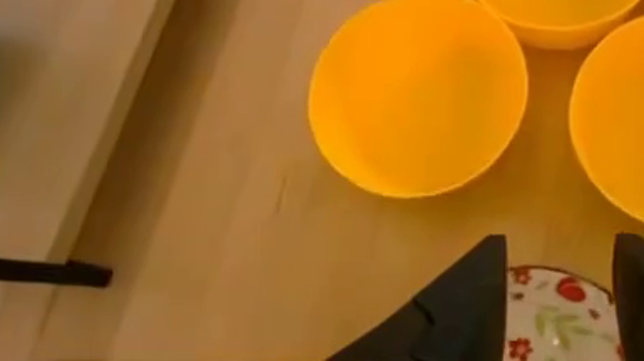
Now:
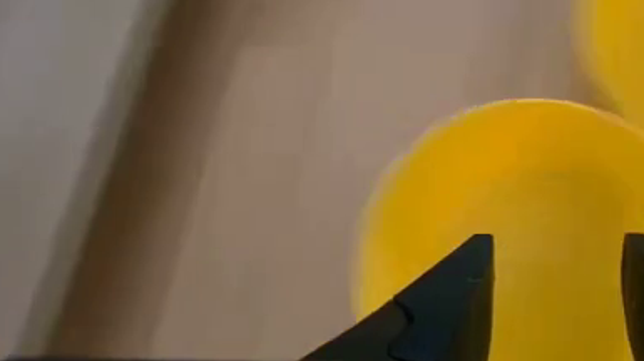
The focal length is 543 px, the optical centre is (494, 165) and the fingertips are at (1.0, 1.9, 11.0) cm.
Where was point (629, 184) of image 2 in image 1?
[482, 50]
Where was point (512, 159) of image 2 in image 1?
[413, 41]
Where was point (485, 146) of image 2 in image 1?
[394, 30]
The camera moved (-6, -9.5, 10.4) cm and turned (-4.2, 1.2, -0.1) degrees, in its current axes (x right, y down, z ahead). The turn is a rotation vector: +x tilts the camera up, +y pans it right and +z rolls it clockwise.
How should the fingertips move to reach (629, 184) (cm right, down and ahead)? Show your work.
Same point in image 1: (482, 50)
Lens distortion: small
With the camera's turn undone = (482, 50) rotated by (4.2, -1.2, 0.1) degrees = (471, 8)
Shift in y = 8 − 184 = -176 px
Pixels from centre = 8 − 165 = -157 px
Depth = (focal length × move down − pixels from centre × move ahead) ÷ shift = (543 × (-9.5) − (-157) × 10.4) ÷ (-176) = (-5158.5 − (-1632.8)) ÷ (-176) = -3525.7 ÷ (-176) = 20.0 cm
Right of the camera = (x − centre x) × depth ÷ focal length = (629 − 494) × 20.0 ÷ 543 = 5.0 cm
Down from the camera = (y − centre y) × depth ÷ focal length = (184 − 165) × 20.0 ÷ 543 = 0.7 cm
From the fingertips = (right, down, depth) − fingertips = (5.0, 0.7, 20.0) − (1.0, 1.9, 11.0) = (4.0, -1.2, 9.0) cm
Between the fingers? no
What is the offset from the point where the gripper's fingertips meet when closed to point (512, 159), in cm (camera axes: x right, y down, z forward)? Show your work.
Same point in image 1: (413, 41)
Lens distortion: small
With the camera's turn undone = (413, 41) rotated by (4.2, -1.2, 0.1) degrees = (400, -2)
Shift in y = -2 − 159 = -161 px
Pixels from centre = -2 − 165 = -167 px
Depth = (focal length × move down − pixels from centre × move ahead) ÷ shift = (543 × (-9.5) − (-167) × 10.4) ÷ (-161) = (-5158.5 − (-1736.8)) ÷ (-161) = -3421.7 ÷ (-161) = 21.3 cm
Right of the camera = (x − centre x) × depth ÷ focal length = (512 − 494) × 21.3 ÷ 543 = 0.7 cm
Down from the camera = (y − centre y) × depth ÷ focal length = (159 − 165) × 21.3 ÷ 543 = -0.2 cm
From the fingertips = (right, down, depth) − fingertips = (0.7, -0.2, 21.3) − (1.0, 1.9, 11.0) = (-0.3, -2.1, 10.3) cm
Between the fingers? no
